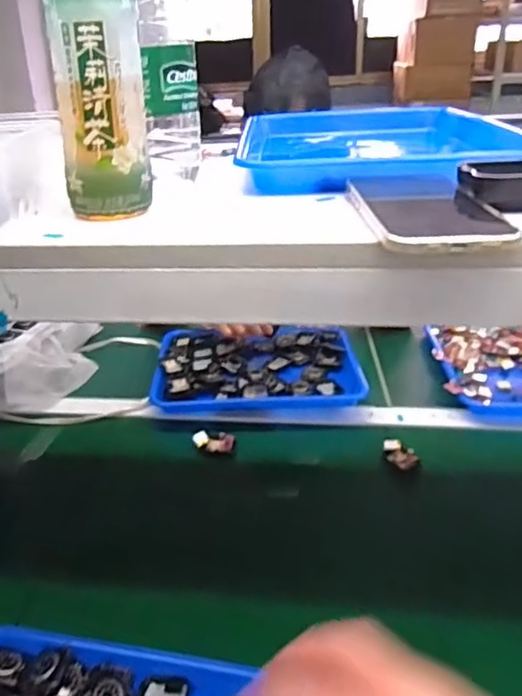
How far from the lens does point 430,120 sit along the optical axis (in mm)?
682

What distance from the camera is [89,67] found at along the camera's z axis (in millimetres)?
348

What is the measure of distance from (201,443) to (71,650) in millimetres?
337

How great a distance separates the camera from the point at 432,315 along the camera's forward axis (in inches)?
14.65

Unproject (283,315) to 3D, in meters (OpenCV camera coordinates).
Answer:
(0.013, -0.023, 0.374)

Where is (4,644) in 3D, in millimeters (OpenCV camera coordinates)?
(-240, 271, 555)

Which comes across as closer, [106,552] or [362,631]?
[362,631]

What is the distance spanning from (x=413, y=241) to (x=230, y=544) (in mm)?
785

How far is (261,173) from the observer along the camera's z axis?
45.8 centimetres

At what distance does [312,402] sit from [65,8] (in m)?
0.66

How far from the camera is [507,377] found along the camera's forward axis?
96.8 centimetres

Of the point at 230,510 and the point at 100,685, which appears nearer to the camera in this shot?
the point at 100,685

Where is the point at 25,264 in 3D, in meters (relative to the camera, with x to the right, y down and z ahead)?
(-0.158, -0.057, 0.368)

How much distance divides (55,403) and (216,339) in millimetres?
297

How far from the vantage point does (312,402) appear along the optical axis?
892mm

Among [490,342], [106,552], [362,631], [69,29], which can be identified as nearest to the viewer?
[362,631]

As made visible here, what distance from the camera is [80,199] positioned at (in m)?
0.39

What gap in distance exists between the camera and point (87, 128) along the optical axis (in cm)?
36.5

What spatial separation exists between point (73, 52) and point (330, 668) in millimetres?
373

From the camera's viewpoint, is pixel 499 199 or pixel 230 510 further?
pixel 230 510

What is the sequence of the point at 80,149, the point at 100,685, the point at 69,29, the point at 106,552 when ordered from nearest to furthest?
the point at 69,29
the point at 80,149
the point at 100,685
the point at 106,552

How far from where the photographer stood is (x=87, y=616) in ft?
2.90

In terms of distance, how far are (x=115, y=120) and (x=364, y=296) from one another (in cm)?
20.2
